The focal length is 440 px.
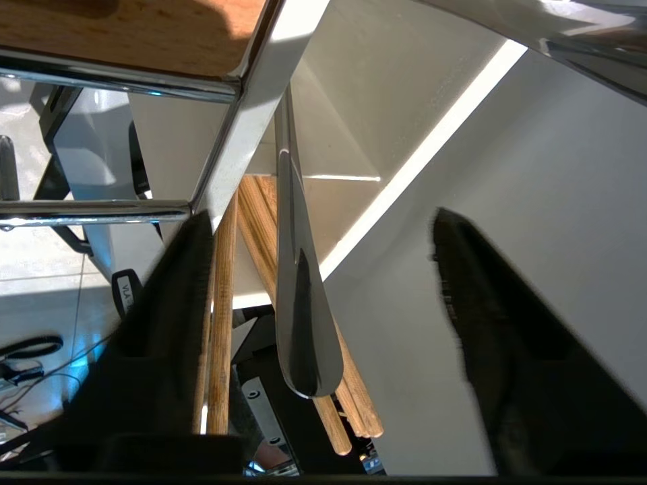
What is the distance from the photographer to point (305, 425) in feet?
1.247

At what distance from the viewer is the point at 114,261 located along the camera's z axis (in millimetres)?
660

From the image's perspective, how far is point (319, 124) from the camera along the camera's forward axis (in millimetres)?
217

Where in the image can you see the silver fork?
(300, 302)

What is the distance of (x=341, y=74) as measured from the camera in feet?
0.710

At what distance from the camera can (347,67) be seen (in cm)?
21.5

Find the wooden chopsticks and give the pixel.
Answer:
(221, 323)
